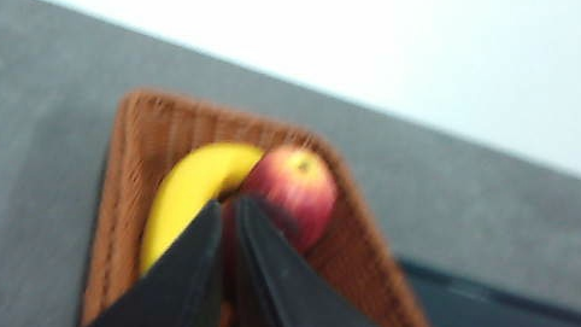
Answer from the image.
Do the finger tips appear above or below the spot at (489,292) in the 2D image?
Above.
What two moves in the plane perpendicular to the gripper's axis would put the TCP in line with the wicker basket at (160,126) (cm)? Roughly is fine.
left: 6, then down: 13
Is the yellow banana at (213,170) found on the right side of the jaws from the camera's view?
No.
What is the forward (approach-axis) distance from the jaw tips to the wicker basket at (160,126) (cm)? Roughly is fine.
34
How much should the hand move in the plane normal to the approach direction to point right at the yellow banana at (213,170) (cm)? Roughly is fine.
left: 1, then down: 14
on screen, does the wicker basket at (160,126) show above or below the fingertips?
Above.
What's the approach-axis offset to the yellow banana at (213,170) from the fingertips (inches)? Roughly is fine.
11
